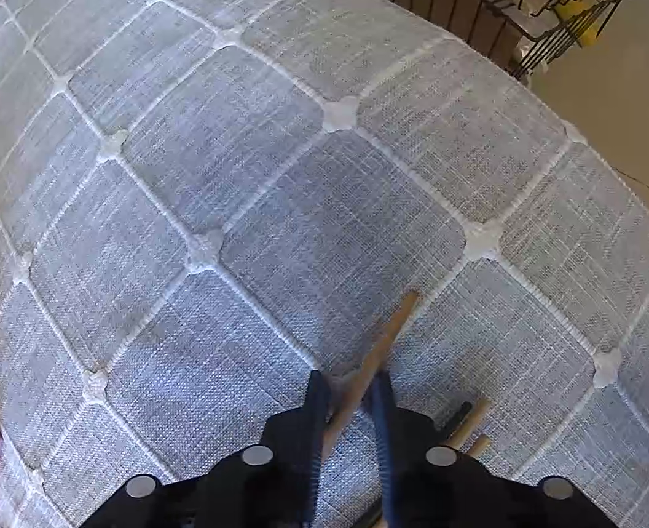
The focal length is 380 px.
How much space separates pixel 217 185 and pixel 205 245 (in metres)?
0.023

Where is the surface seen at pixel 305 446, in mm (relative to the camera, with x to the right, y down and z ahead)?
(-5, 43, 82)

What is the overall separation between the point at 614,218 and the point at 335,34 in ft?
0.466

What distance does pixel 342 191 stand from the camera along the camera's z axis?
0.132m

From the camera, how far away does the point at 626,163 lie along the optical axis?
18.40 inches

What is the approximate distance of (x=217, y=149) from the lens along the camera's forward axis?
0.139 meters

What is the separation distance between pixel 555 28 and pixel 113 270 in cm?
39.9

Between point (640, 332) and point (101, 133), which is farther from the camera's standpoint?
point (101, 133)

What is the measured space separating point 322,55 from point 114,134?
9.7 cm

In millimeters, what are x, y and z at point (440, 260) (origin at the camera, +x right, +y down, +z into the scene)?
(40, -2, 125)

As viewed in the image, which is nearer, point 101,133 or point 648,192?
point 101,133

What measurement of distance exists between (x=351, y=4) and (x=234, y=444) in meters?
0.193

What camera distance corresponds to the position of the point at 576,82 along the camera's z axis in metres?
0.487

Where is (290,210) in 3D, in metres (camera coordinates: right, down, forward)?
(-0.012, -0.019, 0.133)

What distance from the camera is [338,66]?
141 mm

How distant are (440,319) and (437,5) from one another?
0.381 m

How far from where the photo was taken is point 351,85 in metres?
0.139

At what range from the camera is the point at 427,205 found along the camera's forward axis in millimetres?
129

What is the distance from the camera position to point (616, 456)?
0.106 m

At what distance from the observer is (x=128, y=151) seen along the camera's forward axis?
142mm

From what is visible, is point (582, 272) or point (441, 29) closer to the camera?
point (582, 272)
